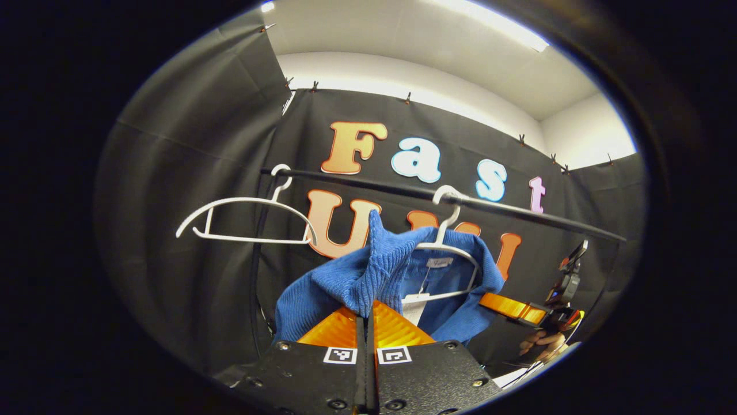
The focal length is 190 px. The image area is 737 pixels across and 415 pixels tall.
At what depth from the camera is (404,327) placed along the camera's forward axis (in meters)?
0.090

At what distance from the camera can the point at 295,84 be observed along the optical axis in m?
0.874

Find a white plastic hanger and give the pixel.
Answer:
(441, 233)

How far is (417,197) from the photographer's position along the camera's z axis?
0.824ft

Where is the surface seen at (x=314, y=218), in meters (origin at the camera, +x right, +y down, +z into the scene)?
(-0.223, 0.039, 0.740)

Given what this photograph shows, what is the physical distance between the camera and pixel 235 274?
25.70 inches

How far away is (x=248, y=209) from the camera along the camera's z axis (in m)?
0.722

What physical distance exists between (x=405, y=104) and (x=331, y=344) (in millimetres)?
1055

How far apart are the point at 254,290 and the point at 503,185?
1.041m

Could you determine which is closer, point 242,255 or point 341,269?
point 341,269

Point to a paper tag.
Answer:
(411, 305)

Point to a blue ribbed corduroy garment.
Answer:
(368,276)

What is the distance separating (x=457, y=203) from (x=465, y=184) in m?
0.589

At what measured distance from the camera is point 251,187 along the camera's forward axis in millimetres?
717

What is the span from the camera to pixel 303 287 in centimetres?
14.9

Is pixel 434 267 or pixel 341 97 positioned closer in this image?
pixel 434 267

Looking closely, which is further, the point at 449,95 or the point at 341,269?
the point at 449,95

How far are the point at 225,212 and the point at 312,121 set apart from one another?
25.26 inches

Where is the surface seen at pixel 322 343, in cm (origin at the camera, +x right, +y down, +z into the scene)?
(-2.4, 8.0, 7.1)

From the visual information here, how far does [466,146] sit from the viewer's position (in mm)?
754

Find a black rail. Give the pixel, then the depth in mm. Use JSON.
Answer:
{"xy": [518, 213], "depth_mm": 196}
